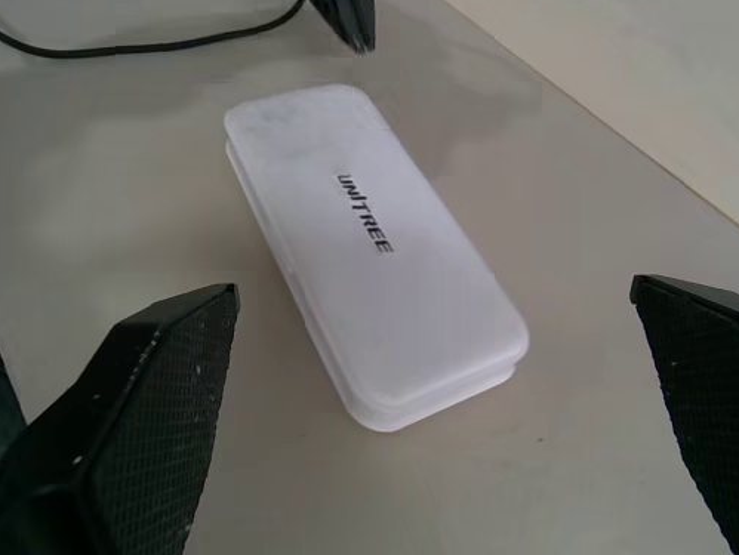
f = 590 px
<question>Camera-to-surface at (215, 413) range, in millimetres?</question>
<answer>Somewhere near 92 mm.</answer>
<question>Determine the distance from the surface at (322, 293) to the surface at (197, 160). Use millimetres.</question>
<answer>Straight line: 110 mm.</answer>
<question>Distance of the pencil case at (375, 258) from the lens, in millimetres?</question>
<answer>271 mm.</answer>
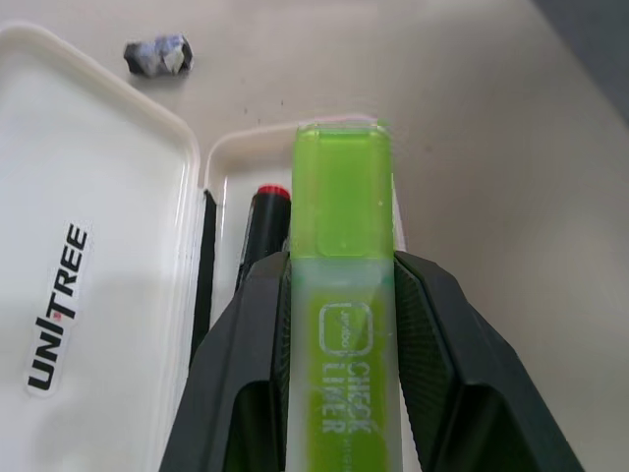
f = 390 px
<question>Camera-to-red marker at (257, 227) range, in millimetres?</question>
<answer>Somewhere near 165 mm.</answer>
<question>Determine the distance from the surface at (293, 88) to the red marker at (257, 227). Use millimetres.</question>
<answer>Straight line: 97 mm.</answer>
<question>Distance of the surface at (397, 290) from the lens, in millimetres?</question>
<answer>88 mm.</answer>
